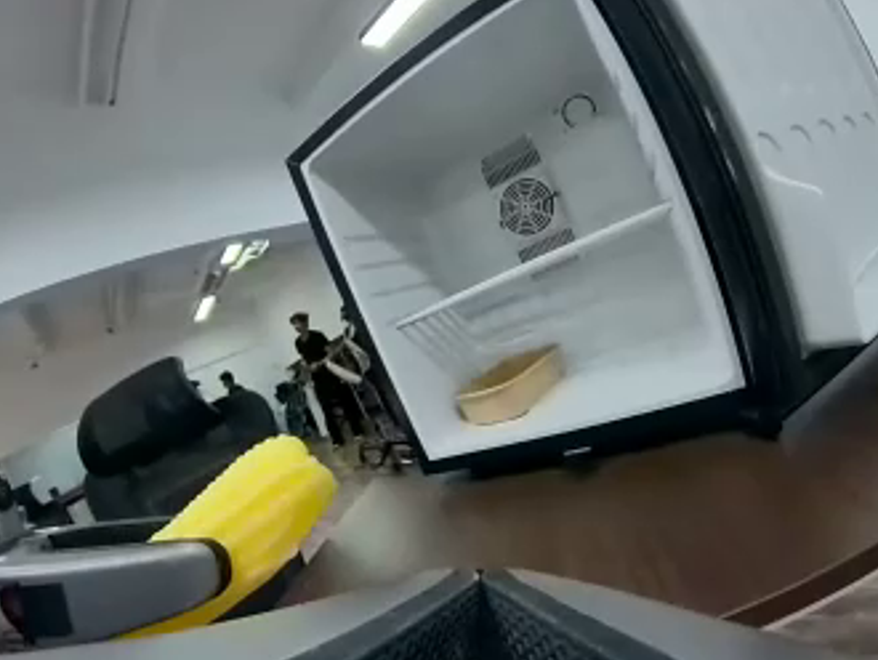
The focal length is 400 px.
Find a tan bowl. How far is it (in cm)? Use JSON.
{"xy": [520, 381], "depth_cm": 50.0}
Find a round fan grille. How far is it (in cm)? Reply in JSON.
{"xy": [525, 203], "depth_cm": 57.7}
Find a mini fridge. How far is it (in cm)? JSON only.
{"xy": [679, 208], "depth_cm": 32.6}
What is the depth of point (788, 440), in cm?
30.8
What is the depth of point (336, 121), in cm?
43.5
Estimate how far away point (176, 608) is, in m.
0.11
